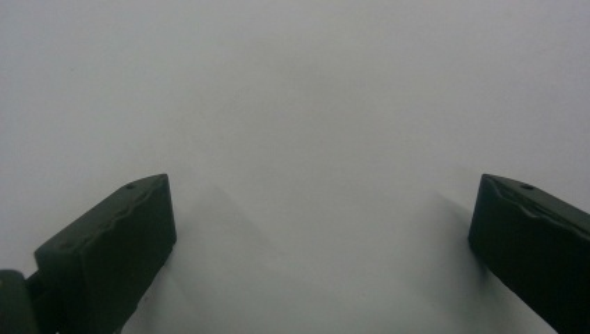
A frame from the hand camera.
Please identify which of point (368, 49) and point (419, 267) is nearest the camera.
point (419, 267)
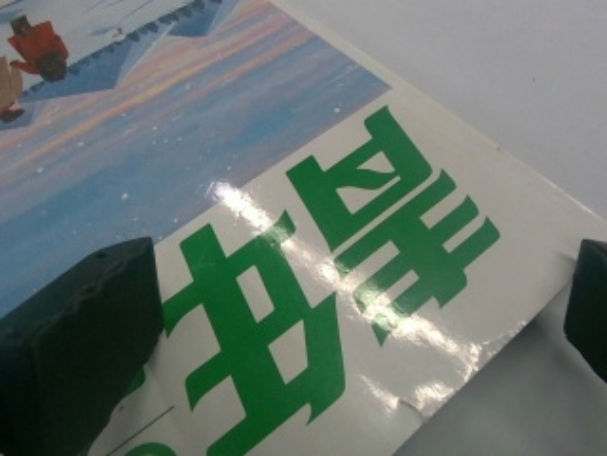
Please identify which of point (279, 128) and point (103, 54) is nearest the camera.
point (279, 128)
